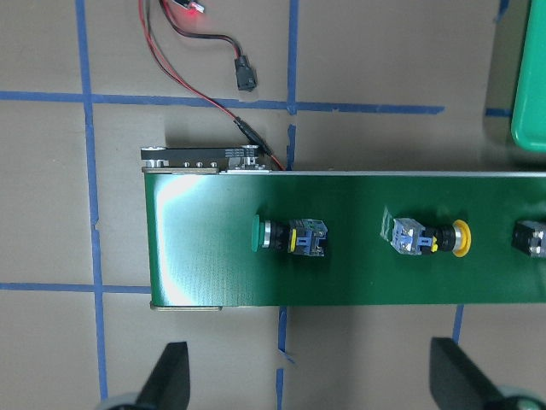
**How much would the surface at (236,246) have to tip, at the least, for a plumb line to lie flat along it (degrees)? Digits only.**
90

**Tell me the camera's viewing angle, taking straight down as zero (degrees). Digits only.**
12

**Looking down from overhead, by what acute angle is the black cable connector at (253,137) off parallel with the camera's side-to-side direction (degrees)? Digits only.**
45

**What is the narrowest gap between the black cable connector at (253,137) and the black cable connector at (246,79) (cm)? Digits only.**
3.1

